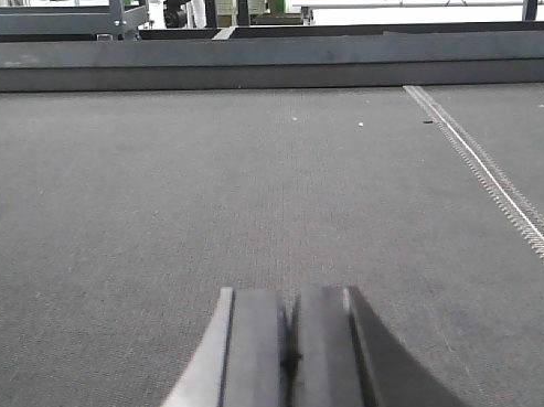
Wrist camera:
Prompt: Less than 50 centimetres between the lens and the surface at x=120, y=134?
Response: no

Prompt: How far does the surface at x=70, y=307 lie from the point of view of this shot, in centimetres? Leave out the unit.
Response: 38.1

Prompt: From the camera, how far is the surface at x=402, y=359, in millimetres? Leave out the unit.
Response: 90

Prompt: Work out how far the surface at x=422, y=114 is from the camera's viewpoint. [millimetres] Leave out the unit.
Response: 769

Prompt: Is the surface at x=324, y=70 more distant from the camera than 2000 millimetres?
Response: no

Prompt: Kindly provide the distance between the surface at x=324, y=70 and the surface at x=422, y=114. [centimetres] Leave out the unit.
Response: 21.9

